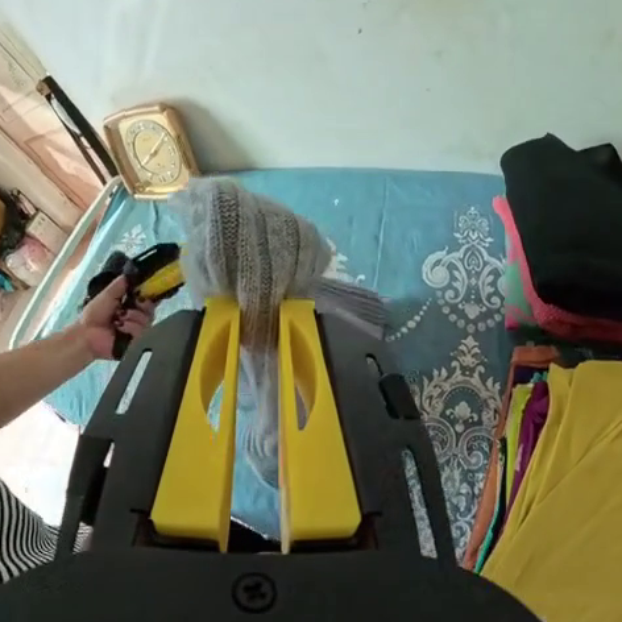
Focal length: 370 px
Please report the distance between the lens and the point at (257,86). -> about 137.0 cm
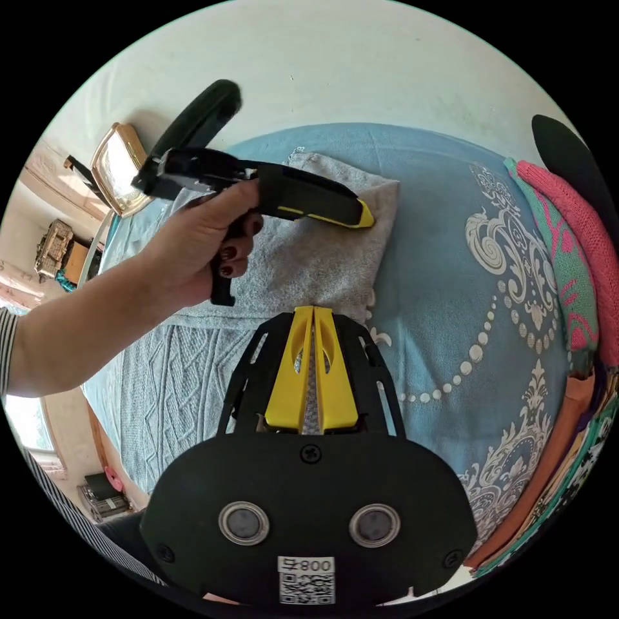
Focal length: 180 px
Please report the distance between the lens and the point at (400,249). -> about 29.0 cm
